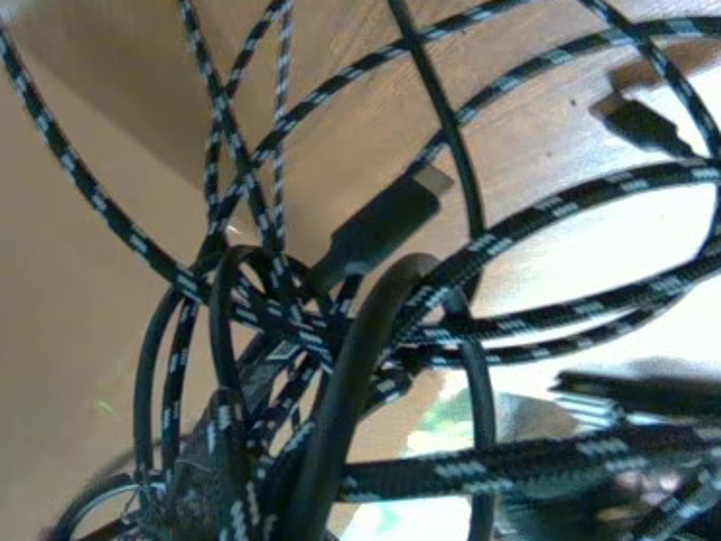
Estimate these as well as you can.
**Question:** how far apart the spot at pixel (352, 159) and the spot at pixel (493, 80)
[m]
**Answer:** Straight line: 0.185 m.

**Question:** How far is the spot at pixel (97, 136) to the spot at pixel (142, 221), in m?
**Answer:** About 0.131 m.

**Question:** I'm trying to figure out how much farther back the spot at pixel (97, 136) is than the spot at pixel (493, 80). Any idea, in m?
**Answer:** It's 0.502 m deeper.

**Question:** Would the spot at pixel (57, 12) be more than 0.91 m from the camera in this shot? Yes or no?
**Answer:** No.

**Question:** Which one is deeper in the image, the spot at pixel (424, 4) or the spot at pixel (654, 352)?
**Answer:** The spot at pixel (654, 352) is more distant.

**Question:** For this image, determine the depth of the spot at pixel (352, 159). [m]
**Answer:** Estimated at 0.489 m.

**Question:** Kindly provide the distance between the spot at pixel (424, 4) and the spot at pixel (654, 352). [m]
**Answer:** They're about 0.301 m apart.

